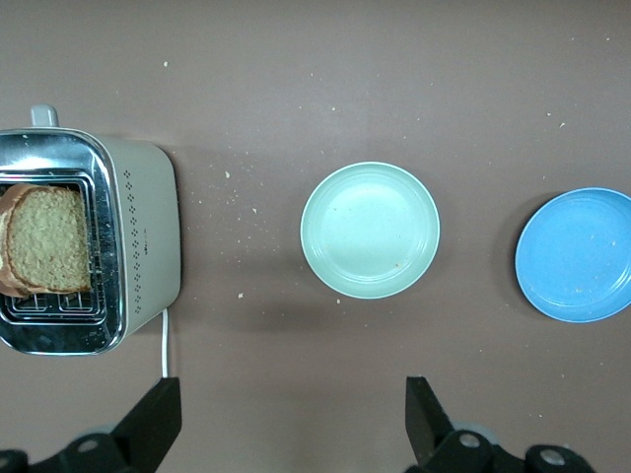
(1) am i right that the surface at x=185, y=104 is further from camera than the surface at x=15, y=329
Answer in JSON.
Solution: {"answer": true}
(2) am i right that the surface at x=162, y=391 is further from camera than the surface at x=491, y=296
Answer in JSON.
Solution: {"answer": false}
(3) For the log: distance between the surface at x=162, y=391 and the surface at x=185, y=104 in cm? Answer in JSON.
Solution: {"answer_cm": 50}
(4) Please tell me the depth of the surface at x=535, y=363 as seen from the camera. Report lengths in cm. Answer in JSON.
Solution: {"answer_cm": 59}
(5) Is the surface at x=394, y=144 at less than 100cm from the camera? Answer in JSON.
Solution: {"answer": true}
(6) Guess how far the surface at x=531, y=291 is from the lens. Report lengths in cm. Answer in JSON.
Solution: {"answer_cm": 56}
